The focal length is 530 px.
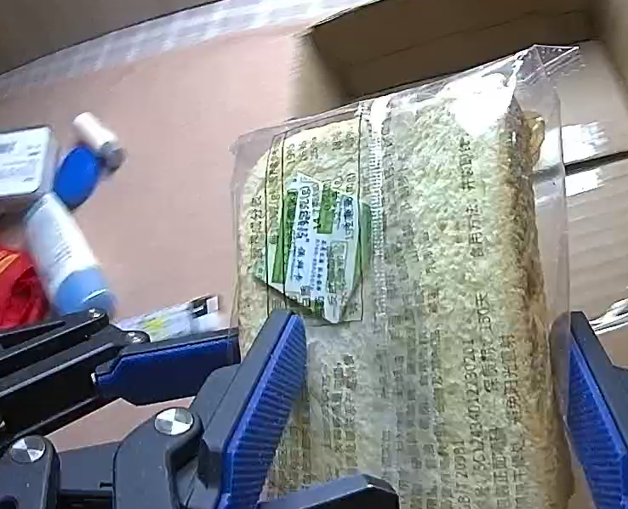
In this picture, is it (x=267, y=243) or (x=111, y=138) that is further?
(x=111, y=138)

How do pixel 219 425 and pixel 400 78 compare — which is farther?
pixel 400 78

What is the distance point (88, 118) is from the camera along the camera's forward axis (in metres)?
0.405

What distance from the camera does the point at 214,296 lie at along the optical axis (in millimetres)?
303

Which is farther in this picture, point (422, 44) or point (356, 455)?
point (422, 44)

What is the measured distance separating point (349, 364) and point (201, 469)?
0.051 meters

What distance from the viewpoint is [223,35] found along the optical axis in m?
0.395

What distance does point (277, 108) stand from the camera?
0.337 m

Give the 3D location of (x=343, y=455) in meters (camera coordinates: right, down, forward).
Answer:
(0.005, 0.048, 0.119)

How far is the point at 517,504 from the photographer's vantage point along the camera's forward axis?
93 mm

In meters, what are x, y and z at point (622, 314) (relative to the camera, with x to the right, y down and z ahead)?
(0.132, 0.030, 0.200)

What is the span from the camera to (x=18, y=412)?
131mm

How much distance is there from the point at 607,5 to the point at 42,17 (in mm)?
553

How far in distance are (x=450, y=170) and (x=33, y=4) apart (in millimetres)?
560

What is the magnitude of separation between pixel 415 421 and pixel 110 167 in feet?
1.165

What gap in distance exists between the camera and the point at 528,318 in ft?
0.324

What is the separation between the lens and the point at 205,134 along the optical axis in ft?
1.176

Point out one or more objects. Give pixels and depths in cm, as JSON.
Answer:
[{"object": "white-and-blue tube", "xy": [70, 251], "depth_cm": 34.2}, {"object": "white square case", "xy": [14, 166], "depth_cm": 40.6}]
